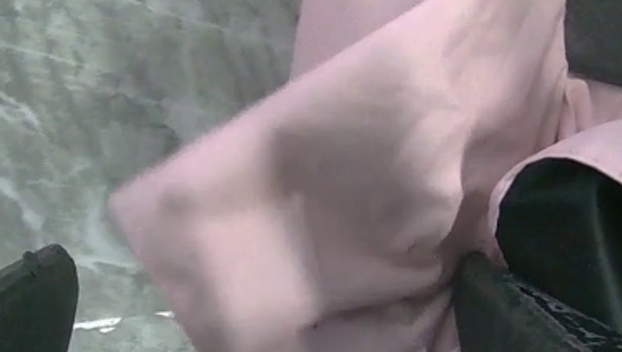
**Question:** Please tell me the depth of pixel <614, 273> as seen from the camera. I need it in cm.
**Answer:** 12.4 cm.

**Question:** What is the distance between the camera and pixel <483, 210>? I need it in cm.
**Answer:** 13.5 cm.

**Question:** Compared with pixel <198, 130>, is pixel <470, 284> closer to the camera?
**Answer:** Yep.

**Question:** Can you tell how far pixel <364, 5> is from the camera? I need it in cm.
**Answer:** 14.2 cm.

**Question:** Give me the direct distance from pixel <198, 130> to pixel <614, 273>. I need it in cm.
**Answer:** 11.0 cm.

